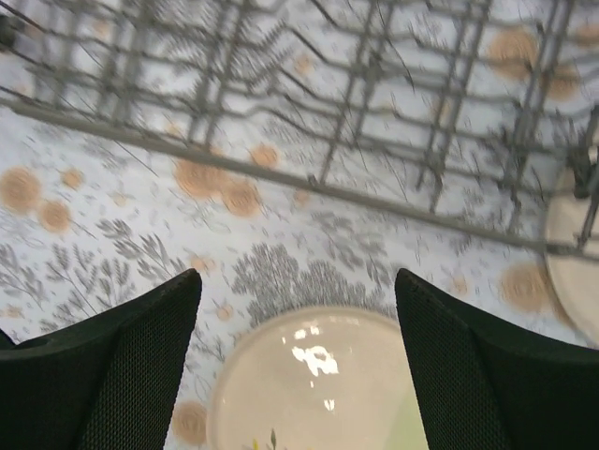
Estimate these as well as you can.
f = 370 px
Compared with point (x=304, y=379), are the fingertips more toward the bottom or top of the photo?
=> top
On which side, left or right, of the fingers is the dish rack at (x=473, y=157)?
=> right
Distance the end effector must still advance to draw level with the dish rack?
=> ~0.146 metres
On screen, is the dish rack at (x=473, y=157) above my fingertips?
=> yes
